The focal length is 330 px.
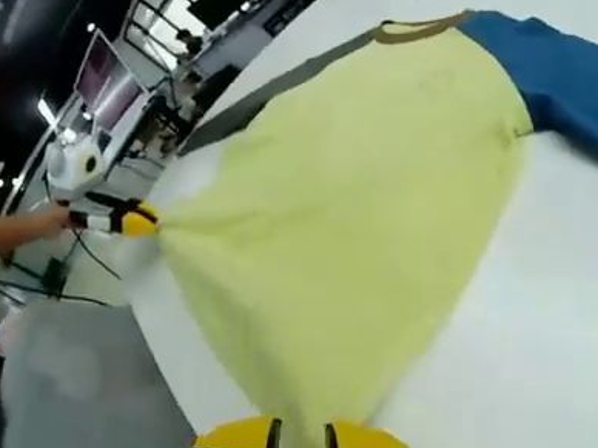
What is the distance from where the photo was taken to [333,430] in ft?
0.30

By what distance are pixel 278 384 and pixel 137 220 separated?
30.0cm

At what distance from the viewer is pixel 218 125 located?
0.58 m

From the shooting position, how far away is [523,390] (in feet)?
0.31

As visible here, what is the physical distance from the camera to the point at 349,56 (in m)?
0.37

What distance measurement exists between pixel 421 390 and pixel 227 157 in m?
0.37

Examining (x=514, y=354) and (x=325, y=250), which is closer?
(x=514, y=354)

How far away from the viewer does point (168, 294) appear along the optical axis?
335mm

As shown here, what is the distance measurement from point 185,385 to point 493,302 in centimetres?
23.3

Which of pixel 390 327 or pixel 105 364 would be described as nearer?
pixel 390 327

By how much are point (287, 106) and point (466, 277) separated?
313mm

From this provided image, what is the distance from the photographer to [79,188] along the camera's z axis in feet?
1.19

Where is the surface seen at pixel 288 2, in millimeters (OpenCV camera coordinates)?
(-65, -1600, 1936)

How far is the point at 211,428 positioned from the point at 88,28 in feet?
20.70

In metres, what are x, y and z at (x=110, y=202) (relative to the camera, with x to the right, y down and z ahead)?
(-0.262, -0.038, 0.402)

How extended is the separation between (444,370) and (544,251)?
74 mm

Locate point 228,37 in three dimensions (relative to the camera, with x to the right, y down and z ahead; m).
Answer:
(-0.498, -1.389, 2.079)

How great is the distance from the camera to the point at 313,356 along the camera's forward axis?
0.551 feet

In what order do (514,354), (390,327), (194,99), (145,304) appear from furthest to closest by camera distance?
1. (194,99)
2. (145,304)
3. (390,327)
4. (514,354)

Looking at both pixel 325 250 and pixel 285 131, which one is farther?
pixel 285 131

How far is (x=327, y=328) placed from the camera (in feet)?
0.57

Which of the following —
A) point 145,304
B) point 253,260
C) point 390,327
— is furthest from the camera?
point 145,304

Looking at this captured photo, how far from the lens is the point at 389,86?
0.27 meters
